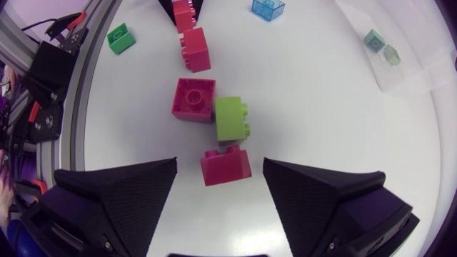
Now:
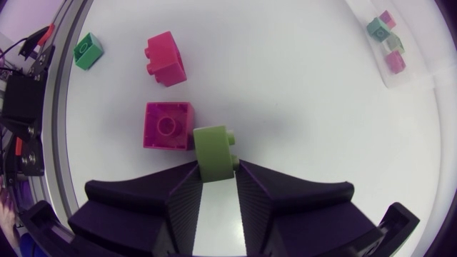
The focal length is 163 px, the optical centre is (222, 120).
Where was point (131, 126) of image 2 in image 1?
[157, 102]
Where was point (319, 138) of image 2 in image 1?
[319, 124]
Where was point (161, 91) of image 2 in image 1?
[188, 75]
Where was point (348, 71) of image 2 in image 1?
[344, 74]
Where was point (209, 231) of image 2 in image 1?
[219, 204]
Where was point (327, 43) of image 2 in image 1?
[326, 51]
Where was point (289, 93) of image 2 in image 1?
[293, 86]
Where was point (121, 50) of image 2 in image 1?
[152, 41]
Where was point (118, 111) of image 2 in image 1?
[146, 88]
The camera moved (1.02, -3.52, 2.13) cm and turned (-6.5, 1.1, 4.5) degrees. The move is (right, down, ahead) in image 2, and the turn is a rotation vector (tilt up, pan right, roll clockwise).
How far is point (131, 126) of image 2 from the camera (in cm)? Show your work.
In image 1: (157, 102)
Lens distortion: too large to triangulate
Depth by eye ≈ 12.5 cm
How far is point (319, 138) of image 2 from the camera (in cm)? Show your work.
In image 1: (319, 124)
Lens distortion: too large to triangulate
Depth by eye ≈ 12.2 cm
